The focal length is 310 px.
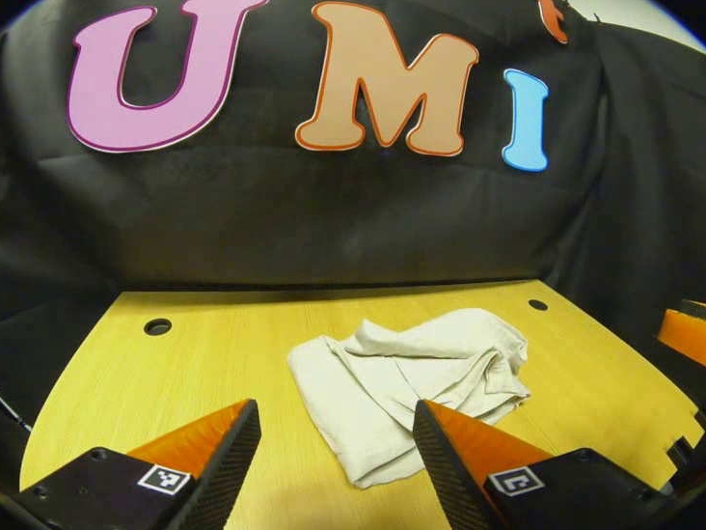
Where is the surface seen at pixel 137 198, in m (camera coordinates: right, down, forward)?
(-0.321, -0.117, 0.371)

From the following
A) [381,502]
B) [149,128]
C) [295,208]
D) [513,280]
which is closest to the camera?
[381,502]

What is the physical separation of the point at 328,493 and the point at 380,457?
0.071 metres

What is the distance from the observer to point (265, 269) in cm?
51.6

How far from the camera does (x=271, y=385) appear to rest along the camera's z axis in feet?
1.223

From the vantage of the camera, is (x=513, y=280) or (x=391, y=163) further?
(x=513, y=280)

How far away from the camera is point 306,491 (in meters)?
0.227

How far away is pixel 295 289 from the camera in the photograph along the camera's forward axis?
23.71 inches

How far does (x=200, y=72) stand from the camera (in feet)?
0.944

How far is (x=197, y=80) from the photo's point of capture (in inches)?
11.56

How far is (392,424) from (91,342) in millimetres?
497

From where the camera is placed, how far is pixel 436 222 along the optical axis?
1.827 feet

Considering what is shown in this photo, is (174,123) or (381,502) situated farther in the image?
(174,123)

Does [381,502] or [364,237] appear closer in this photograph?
[381,502]

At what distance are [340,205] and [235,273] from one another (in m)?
0.223

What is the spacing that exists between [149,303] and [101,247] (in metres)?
0.163

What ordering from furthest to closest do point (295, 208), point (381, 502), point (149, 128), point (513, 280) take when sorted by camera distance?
point (513, 280) → point (295, 208) → point (149, 128) → point (381, 502)

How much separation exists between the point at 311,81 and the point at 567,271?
2.775 ft

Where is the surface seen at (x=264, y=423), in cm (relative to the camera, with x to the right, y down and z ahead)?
(-10.4, 21.3, 31.1)

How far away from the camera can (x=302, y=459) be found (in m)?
0.268

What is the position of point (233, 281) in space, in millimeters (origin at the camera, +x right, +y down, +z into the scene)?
(-211, 32, 517)

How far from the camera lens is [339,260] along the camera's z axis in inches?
21.41

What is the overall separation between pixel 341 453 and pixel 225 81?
520 mm
